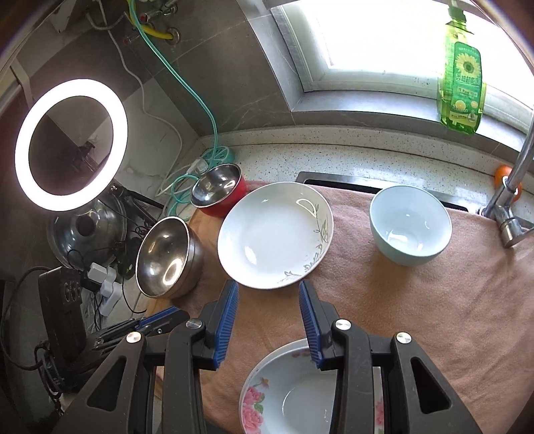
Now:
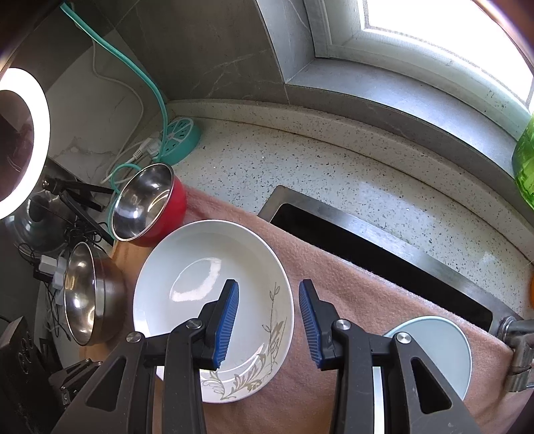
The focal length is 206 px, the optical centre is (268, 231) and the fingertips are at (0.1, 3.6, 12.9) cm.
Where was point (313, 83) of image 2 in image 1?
[307, 108]
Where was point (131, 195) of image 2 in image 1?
[206, 182]
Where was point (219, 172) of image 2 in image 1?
[258, 173]
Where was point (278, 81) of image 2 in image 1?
[286, 110]
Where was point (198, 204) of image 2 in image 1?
[253, 187]
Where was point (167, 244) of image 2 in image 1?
[240, 205]
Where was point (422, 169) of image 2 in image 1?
[383, 141]
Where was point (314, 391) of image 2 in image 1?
[358, 260]
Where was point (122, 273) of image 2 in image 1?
[199, 239]
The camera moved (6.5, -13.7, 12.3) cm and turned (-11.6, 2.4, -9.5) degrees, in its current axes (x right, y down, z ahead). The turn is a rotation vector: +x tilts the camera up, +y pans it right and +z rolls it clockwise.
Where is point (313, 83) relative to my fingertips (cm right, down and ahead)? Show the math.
In image 1: (307, 108)
Lens distortion: large, but it has little effect on this depth
Corrected for the turn = (307, 108) rotated by (11.6, -2.4, 9.5) degrees = (330, 54)
Disparity in y = 54 - 83 = -29 px
Pixels from centre = 54 - 231 = -177 px
Depth = (focal length · move down - pixels from centre · move ahead) / disparity = (206 · (-13.7) - (-177) · 12.3) / (-29) = (-2822.2 - (-2177.1)) / (-29) = -645.1 / (-29) = 22.2 cm
Right of the camera ≈ 6.1 cm
Down from the camera ≈ -20.1 cm
From the fingertips = (right, down, depth) - fingertips = (6.1, -20.1, 22.2) - (0.1, 3.6, 12.9) = (6.0, -23.7, 9.3) cm
Between the fingers? no
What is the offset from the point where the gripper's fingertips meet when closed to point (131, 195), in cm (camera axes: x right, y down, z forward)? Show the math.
In image 1: (206, 182)
Lens distortion: too large to triangulate
Depth by eye ≈ 24.1 cm
Right of the camera ≈ -19.3 cm
Down from the camera ≈ -5.1 cm
From the fingertips = (right, down, depth) - fingertips = (-19.3, -5.1, 24.1) - (0.1, 3.6, 12.9) = (-19.4, -8.7, 11.2) cm
Between the fingers? no
